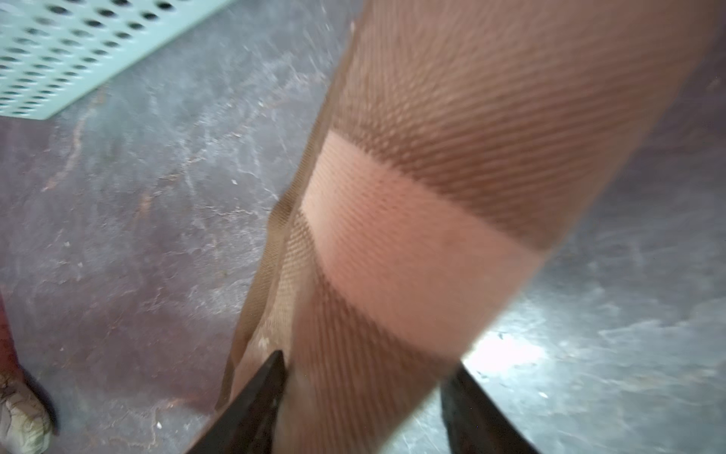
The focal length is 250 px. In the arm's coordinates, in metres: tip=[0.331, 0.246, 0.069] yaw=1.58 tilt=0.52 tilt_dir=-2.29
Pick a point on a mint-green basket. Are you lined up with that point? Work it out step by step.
Mint-green basket: pixel (69, 43)
Spot straight below the gripper: (401, 304)
Offset right in the image ≈ -0.213 m
Offset up in the image ≈ 0.151 m
Image right, in the arm's axes = (cos(yaw), sin(yaw)) = (cos(1.58), sin(1.58)) = (-0.009, 1.000)
Image up, in the arm's axes = (-sin(yaw), cos(yaw)) = (-1.000, -0.009)
Move = offset right * image right + offset up * image up = -0.213 * (-0.009, 1.000) + 0.151 * (-1.000, -0.009) = (-0.149, -0.214) m
New position = tip + move = (0.331, 0.246) + (-0.149, -0.214) = (0.182, 0.032) m
Distance to move = sqrt((-0.149)^2 + (-0.214)^2) = 0.261 m
Lined up (within 0.02 m)? 0.261 >= 0.02, so no
